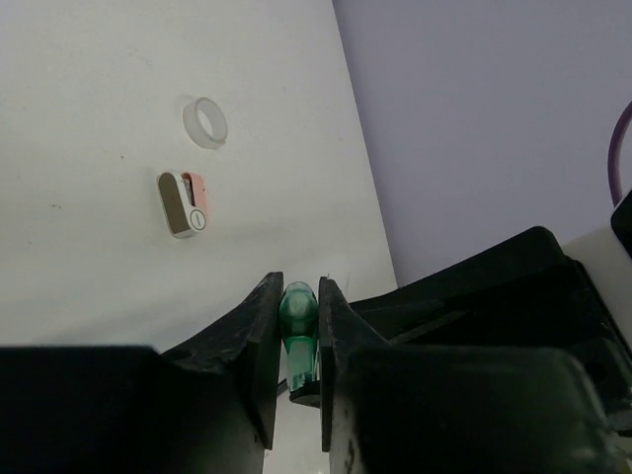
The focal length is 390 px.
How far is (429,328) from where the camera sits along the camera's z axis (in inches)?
7.20

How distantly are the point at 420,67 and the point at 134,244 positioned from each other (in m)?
0.709

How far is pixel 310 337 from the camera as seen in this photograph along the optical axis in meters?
0.125

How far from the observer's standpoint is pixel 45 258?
28.2cm

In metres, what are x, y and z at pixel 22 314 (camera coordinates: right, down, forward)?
(-0.202, 0.051, 0.264)

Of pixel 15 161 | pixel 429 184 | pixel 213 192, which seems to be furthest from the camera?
pixel 429 184

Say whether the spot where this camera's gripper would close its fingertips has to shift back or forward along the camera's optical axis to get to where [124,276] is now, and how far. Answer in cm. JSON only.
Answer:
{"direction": "forward", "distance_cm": 18.3}

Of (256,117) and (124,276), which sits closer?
(124,276)

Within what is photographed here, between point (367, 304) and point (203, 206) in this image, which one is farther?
point (203, 206)

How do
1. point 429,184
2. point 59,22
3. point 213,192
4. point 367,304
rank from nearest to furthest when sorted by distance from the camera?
1. point 367,304
2. point 59,22
3. point 213,192
4. point 429,184

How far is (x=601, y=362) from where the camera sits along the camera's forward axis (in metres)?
0.138

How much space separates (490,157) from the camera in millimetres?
775

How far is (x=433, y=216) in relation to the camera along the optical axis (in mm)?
850

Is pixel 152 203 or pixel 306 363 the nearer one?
pixel 306 363

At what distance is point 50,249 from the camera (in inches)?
11.24

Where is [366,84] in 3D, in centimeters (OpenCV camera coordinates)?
(11.5, -35.4, 87.6)

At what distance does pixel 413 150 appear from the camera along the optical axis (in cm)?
84.8

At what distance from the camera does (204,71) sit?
18.14 inches

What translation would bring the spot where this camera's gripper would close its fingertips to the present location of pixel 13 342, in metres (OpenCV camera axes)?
(-0.197, 0.051, 0.107)

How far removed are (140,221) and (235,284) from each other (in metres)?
0.132

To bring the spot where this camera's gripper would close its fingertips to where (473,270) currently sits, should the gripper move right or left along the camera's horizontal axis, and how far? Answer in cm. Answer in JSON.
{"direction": "right", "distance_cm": 7.7}

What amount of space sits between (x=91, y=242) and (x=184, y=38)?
0.269 m

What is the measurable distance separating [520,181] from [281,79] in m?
0.497

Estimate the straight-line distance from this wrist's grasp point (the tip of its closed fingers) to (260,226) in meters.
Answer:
0.359

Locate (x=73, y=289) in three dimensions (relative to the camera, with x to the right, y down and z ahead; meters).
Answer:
(-0.186, 0.038, 0.295)

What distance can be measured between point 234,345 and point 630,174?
2.704ft
